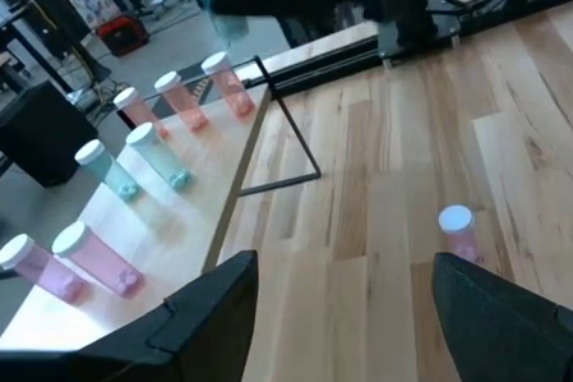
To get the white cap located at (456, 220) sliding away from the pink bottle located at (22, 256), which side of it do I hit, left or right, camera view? Left.
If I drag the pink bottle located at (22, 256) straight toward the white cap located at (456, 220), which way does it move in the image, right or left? Right.
